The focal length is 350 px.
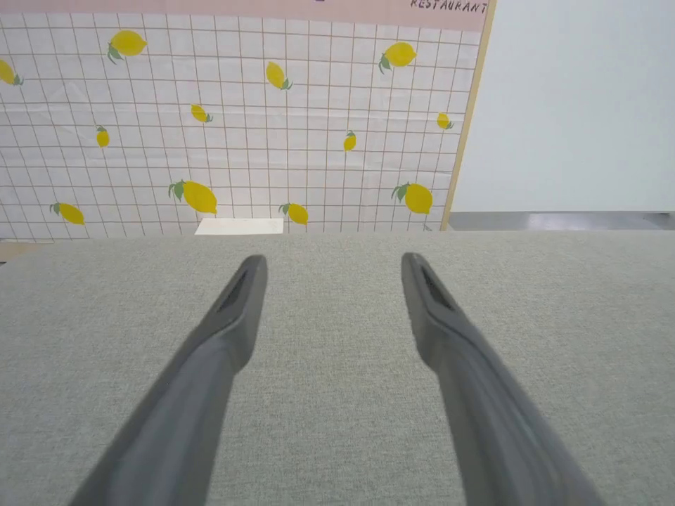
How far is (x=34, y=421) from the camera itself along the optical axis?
0.638ft

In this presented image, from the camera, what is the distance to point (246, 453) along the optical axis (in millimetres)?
188

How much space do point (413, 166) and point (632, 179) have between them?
0.890 m

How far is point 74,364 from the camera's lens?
0.230 metres

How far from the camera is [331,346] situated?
0.835 feet

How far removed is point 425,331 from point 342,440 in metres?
0.146

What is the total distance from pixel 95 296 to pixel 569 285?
0.445 metres

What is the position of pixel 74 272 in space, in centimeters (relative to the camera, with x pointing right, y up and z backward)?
(-26.3, -2.0, -32.6)

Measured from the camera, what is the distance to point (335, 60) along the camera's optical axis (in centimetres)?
73.8

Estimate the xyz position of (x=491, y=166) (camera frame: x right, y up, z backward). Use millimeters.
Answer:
(494, 278, -1110)

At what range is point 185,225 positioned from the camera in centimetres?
89.4

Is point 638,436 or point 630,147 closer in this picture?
point 638,436

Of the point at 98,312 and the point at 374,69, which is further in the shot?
the point at 374,69

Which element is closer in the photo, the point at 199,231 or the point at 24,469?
the point at 24,469

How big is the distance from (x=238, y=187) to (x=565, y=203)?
1.115 m

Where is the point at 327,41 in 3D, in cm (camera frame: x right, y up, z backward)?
(-2.2, 45.6, -71.7)

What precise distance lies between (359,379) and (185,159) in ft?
2.482

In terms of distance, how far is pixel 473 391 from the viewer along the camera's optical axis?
6.4 cm

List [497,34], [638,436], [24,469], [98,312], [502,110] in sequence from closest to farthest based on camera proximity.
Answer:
[24,469] → [638,436] → [98,312] → [497,34] → [502,110]

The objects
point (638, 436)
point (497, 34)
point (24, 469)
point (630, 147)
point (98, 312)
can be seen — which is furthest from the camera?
point (630, 147)

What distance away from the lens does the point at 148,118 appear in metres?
0.743

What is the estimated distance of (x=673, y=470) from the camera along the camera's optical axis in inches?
7.64

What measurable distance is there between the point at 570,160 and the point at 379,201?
70.0 cm
